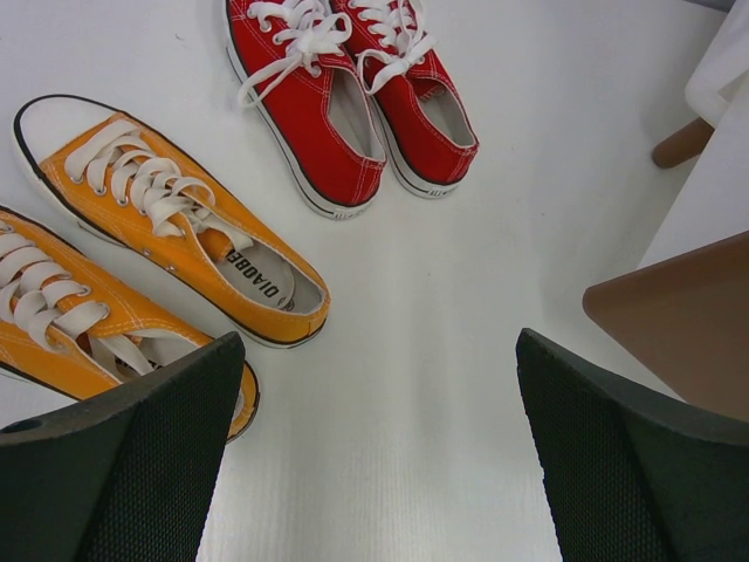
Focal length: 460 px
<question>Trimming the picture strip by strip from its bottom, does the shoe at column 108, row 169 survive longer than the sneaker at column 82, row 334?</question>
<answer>yes</answer>
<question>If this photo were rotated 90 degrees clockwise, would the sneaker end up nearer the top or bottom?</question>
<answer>top</answer>
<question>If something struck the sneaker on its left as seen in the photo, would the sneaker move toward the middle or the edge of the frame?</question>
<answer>the middle</answer>
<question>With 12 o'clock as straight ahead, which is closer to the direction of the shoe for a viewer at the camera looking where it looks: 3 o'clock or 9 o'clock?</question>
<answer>9 o'clock</answer>
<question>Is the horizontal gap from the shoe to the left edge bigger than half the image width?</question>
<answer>no</answer>
